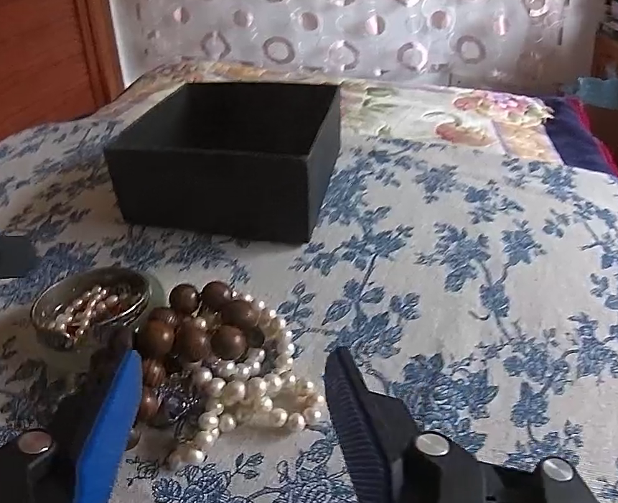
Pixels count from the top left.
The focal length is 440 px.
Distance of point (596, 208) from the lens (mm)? Approx. 293 mm.
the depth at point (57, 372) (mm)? Approx. 182 mm.
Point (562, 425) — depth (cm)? Approx. 16.3 cm.
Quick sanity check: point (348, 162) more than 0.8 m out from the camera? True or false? False.
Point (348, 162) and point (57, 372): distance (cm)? Approx. 25.3 cm.
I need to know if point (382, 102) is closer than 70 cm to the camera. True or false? False.
